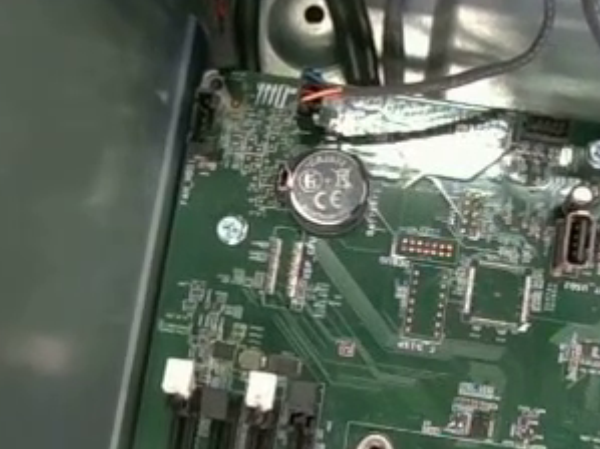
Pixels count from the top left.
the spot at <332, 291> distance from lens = 210 millimeters
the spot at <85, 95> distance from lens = 162 millimeters
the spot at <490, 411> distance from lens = 200 millimeters
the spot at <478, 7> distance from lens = 236 millimeters
